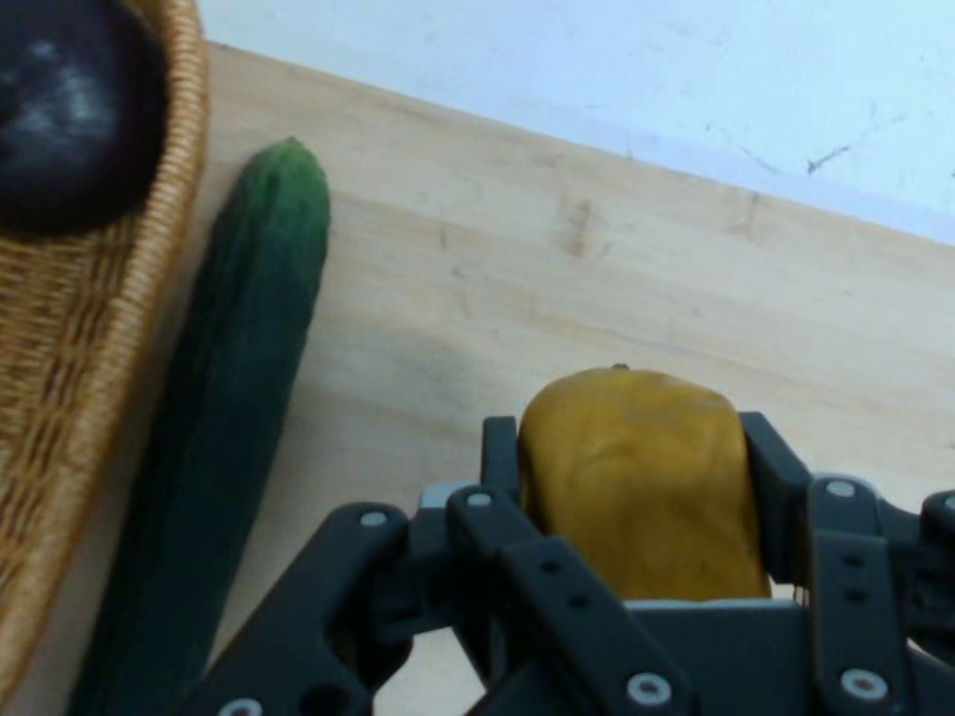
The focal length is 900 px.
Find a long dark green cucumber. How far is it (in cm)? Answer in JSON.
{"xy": [220, 416], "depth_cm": 27.8}
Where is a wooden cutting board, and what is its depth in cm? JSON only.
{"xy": [505, 260], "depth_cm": 33.5}
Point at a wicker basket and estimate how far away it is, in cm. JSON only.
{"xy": [81, 297], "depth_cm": 30.8}
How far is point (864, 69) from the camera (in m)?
0.38
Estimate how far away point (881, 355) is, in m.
0.34
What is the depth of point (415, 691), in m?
0.30
